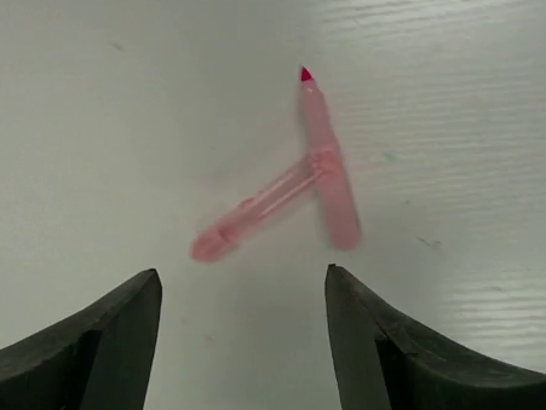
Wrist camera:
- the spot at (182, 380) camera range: 0.260 meters
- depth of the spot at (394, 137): 0.216 meters
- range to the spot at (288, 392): 0.248 meters
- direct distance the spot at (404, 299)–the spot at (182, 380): 0.128 meters
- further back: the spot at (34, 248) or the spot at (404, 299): the spot at (34, 248)
